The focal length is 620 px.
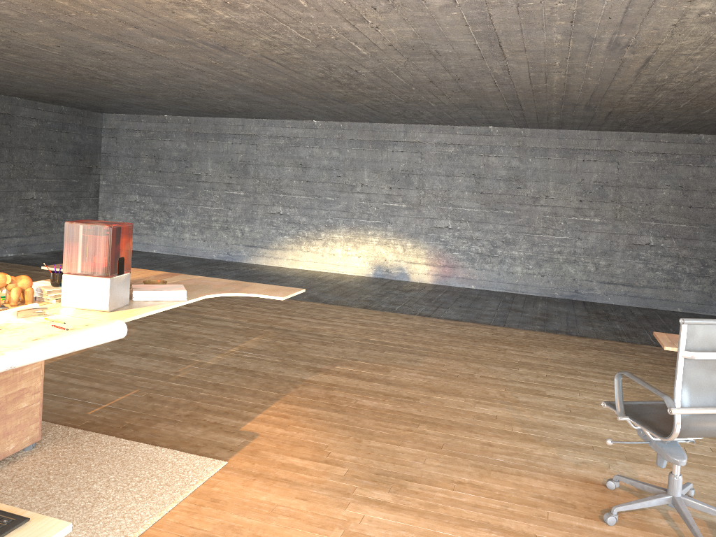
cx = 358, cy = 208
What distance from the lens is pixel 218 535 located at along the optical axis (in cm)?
257

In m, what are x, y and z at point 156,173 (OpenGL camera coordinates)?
(-3.80, 0.67, -11.67)

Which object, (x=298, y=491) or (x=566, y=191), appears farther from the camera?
(x=566, y=191)

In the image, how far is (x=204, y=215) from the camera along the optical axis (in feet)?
37.3

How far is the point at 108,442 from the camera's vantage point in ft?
11.0

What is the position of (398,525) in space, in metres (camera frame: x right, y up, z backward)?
(0.18, -1.40, -2.73)

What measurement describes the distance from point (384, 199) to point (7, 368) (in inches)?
324

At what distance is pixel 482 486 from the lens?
3142mm

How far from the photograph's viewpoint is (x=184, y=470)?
309cm

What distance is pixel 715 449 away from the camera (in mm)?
3820

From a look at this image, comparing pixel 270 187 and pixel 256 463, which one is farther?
pixel 270 187

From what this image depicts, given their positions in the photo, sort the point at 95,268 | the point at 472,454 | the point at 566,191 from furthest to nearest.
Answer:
1. the point at 566,191
2. the point at 95,268
3. the point at 472,454

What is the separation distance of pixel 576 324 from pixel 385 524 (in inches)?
220

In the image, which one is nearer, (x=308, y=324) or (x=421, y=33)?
(x=421, y=33)

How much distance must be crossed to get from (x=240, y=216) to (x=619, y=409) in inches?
352

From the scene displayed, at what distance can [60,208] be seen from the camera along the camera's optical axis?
11140 mm

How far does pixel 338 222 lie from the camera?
10.6 m

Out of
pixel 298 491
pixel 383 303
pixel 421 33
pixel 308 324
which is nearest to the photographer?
pixel 298 491

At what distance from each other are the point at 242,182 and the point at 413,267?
345 centimetres

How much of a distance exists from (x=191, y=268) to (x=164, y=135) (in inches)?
116

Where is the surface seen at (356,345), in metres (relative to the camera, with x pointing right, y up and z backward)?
(-0.02, -1.26, -5.69)

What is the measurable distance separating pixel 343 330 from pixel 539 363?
1.92m

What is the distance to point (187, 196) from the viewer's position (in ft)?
37.7
